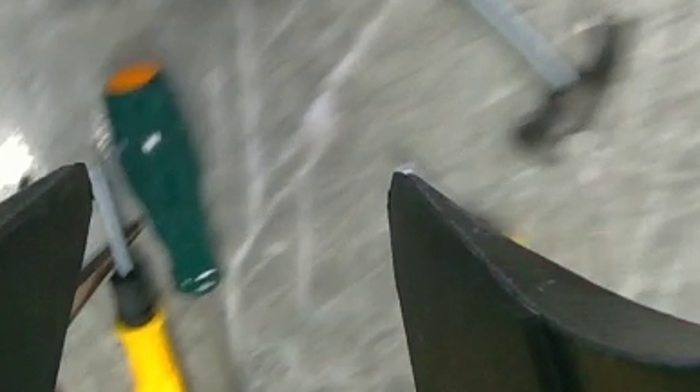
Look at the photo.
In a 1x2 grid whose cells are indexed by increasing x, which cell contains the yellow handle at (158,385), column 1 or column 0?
column 0
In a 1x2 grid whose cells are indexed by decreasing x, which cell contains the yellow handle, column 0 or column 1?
column 1
